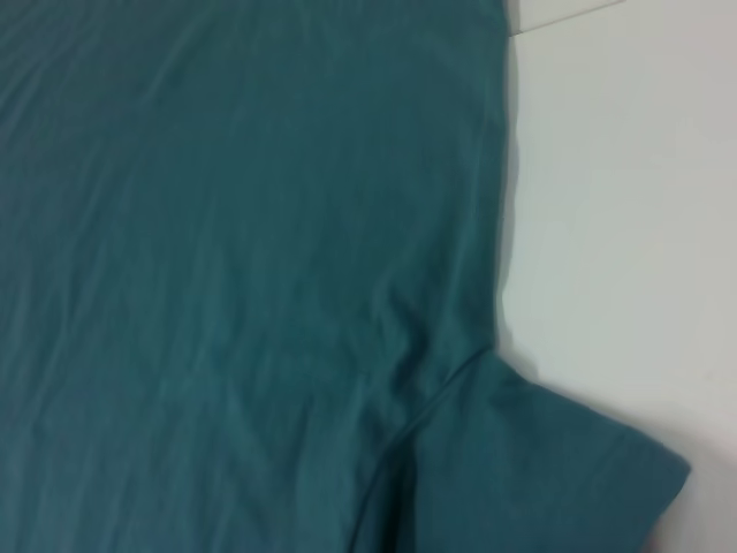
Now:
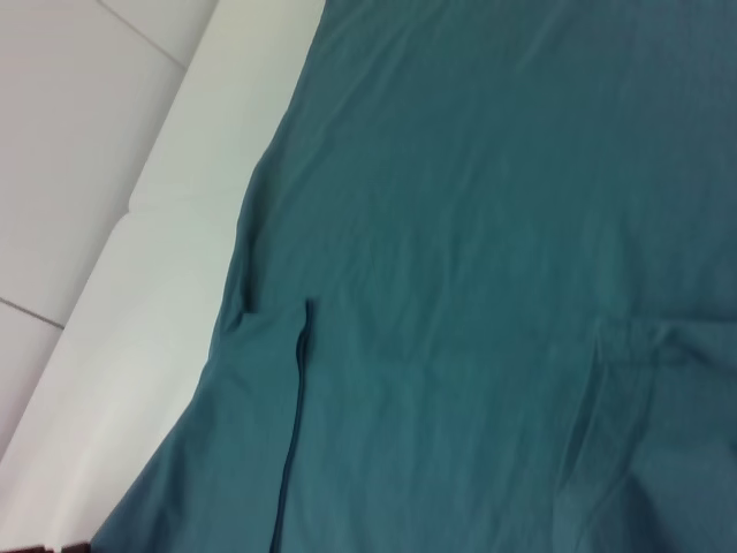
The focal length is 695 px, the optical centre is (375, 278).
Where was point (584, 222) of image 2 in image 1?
[198, 249]
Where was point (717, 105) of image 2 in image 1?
[313, 127]
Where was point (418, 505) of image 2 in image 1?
out of view
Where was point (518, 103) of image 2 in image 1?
[144, 132]
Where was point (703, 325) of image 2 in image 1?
[295, 339]
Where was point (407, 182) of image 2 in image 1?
[30, 222]
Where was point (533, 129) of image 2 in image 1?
[157, 158]
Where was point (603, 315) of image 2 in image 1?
[211, 342]
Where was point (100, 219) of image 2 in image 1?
out of view
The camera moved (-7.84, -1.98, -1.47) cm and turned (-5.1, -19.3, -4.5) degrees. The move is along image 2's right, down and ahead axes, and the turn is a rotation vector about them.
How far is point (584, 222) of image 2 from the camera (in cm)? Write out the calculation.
Same point in image 1: (198, 249)
Lens distortion: small
With the camera's turn undone = (198, 249) rotated by (5.1, 19.3, 4.5) degrees = (441, 183)
Shift in x = 441 - 584 = -143 px
Pixels from centre = 441 - 375 = 66 px
Depth = (focal length * move right - pixels from centre * move ahead) / shift = (695 * (-7.84) - 66 * (-1.47)) / (-143) = (-5448.8 - (-97.02)) / (-143) = -5351.78 / (-143) = 37.4 cm
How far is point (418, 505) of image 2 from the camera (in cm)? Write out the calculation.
Same point in image 1: out of view, so can't triangulate
Depth ≈ 37.0 cm
